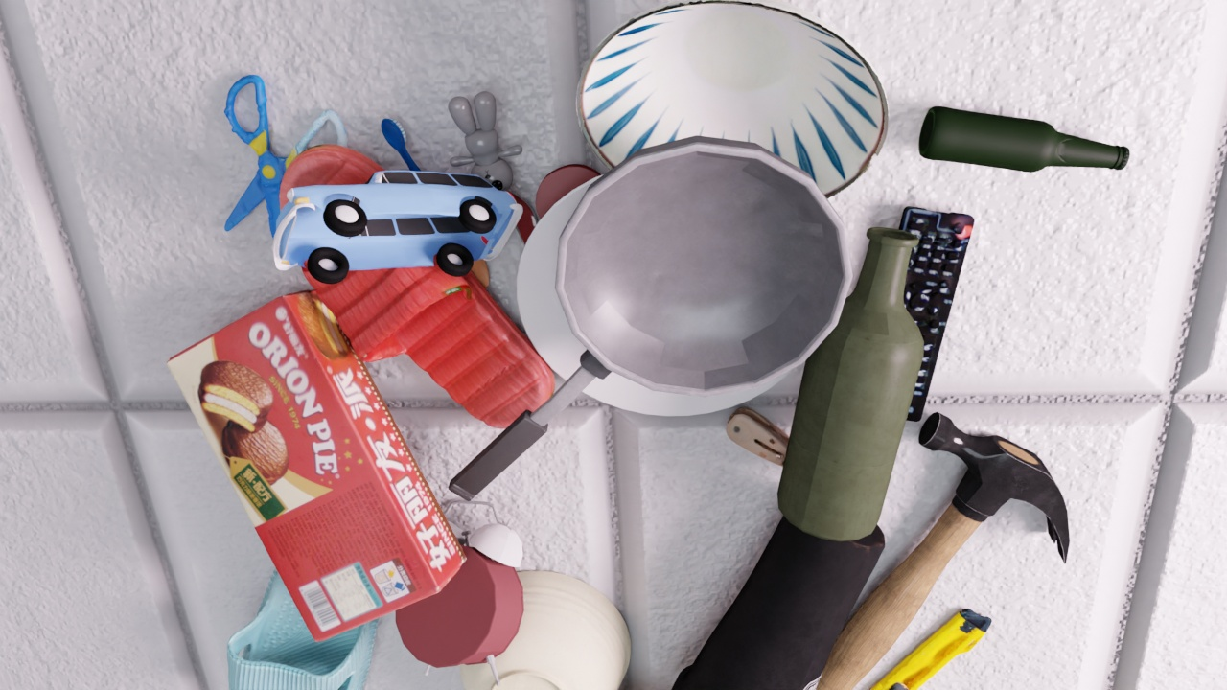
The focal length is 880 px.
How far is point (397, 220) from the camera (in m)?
0.513
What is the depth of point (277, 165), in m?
0.607
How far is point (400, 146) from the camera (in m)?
0.604
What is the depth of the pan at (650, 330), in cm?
59.0
